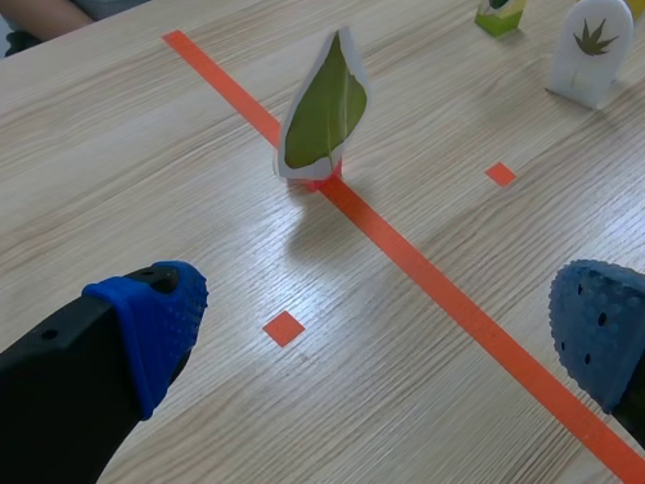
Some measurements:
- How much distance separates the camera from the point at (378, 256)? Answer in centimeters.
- Roughly 36.1 centimeters from the viewpoint.
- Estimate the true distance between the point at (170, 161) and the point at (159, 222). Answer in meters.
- Around 0.060 meters, point to point.
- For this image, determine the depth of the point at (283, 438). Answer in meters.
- The depth is 0.293 meters.
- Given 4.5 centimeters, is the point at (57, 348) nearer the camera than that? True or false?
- false
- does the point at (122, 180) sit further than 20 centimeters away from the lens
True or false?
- true
